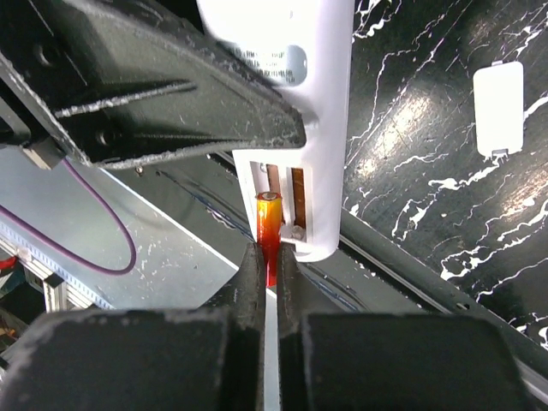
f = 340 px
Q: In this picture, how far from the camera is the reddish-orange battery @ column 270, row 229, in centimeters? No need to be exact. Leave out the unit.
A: 13
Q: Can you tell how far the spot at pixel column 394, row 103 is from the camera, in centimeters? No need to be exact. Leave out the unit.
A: 26
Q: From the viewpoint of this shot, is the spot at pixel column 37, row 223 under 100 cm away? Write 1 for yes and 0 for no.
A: 1
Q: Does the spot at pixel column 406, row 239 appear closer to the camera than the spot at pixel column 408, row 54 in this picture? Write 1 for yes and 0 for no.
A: 0
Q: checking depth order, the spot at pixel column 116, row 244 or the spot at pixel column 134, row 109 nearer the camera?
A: spot at pixel column 134, row 109
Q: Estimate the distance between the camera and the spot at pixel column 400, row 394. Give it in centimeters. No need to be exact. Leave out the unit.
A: 3
